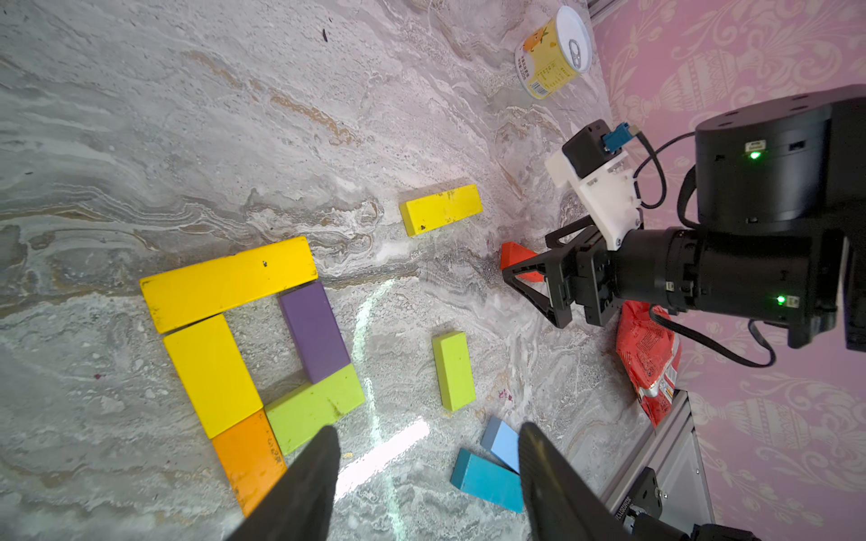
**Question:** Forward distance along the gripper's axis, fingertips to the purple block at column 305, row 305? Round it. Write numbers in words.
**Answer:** four inches

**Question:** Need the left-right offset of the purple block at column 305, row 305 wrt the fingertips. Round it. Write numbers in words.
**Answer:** three inches to the left

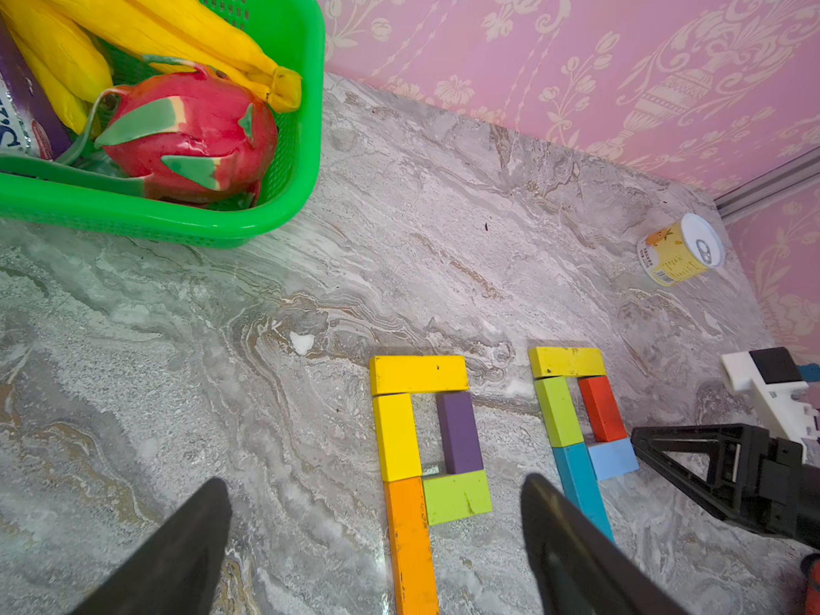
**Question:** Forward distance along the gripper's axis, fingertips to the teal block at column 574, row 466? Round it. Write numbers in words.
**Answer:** seven inches

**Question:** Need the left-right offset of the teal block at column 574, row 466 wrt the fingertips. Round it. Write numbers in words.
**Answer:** seven inches to the right

